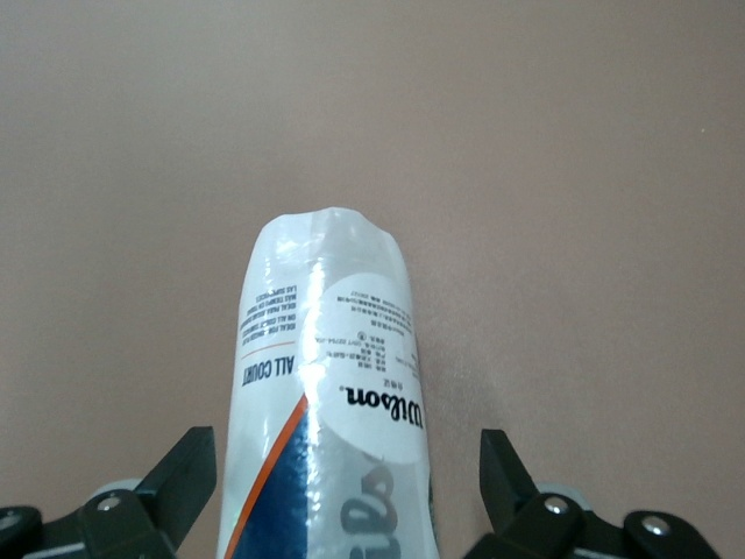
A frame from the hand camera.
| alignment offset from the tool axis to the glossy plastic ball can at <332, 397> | left by 3 millimeters, then up by 30 millimeters |
